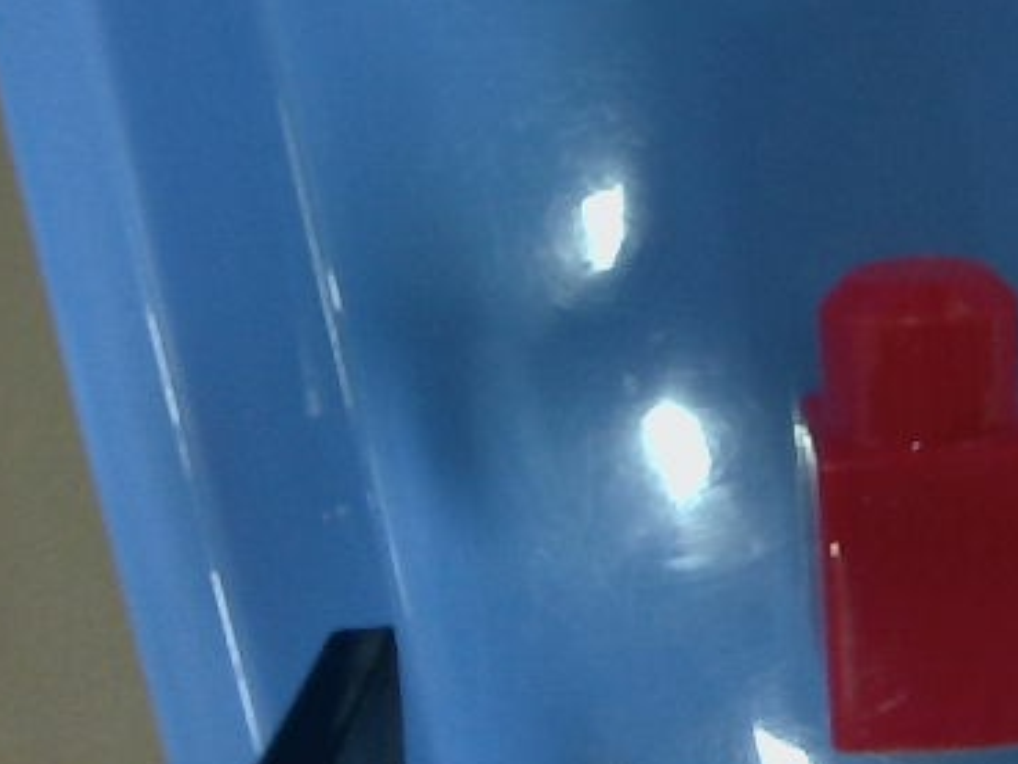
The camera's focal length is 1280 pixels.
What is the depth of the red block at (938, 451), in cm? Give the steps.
Real size ~ 6.1 cm
Endpoints: (923, 261), (963, 745)
Apparent size = sqrt((963 - 923)**2 + (745 - 261)**2) = 486 px
Distance = focal length * real size / apparent size = 1280 * 6.1 / 486 = 16.1 cm
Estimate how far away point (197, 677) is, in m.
0.16
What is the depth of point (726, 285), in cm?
18.5
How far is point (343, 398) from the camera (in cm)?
18.6
